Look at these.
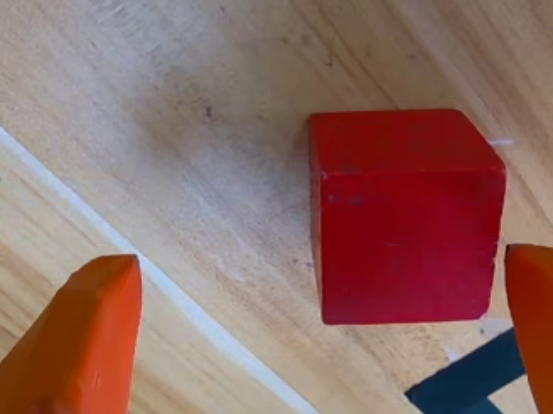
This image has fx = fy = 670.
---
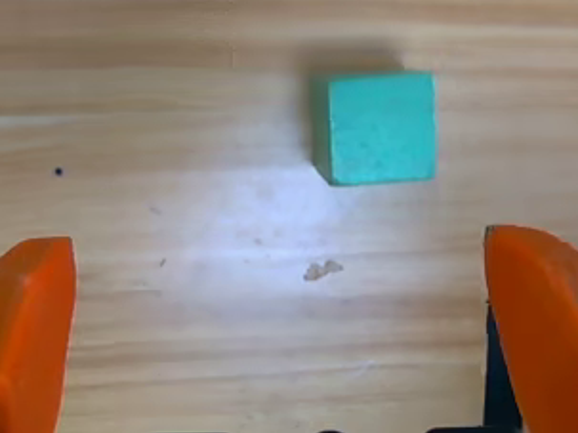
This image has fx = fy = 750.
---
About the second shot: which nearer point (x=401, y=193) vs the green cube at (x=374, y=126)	The green cube at (x=374, y=126)
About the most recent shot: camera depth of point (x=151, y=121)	31.1 cm
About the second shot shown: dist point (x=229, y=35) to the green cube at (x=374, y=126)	7.4 cm
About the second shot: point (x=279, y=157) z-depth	32.2 cm
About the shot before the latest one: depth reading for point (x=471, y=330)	20.8 cm
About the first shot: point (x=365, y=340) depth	20.9 cm
